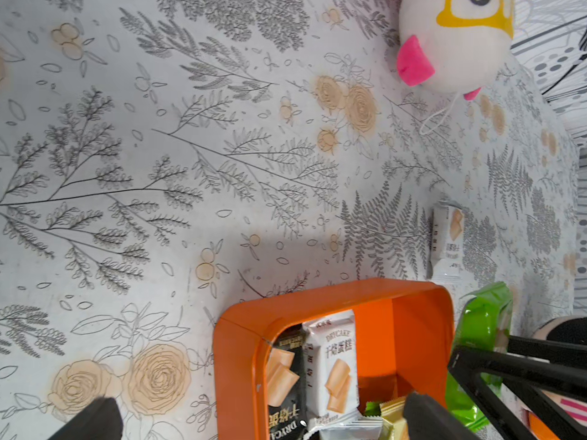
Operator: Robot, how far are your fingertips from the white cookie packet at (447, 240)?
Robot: 30.8 centimetres.
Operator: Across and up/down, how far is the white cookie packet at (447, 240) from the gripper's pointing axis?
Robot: Right: 20.0 centimetres; down: 6.3 centimetres.
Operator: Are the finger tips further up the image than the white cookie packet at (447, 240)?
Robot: No.
